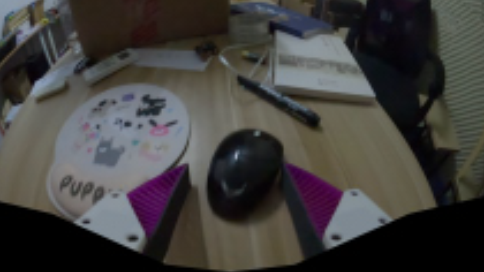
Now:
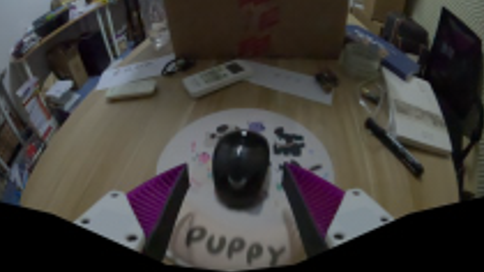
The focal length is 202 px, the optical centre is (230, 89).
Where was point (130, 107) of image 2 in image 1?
[48, 102]
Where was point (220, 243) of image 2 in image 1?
[78, 186]
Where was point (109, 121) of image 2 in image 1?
[35, 115]
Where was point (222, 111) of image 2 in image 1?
[106, 91]
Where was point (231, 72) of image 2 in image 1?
[119, 59]
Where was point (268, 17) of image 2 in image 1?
[150, 6]
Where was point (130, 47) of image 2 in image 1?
hidden
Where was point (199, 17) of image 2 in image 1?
[96, 18]
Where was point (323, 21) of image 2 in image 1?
out of view
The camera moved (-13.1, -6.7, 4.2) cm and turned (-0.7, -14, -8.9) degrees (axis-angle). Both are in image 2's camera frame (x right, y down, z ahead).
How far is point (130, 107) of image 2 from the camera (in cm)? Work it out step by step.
In image 1: (48, 102)
Lens distortion: too large to triangulate
Estimated depth ≈ 35.9 cm
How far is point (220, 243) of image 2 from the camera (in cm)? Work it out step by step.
In image 1: (78, 186)
Lens distortion: too large to triangulate
Estimated depth ≈ 15.2 cm
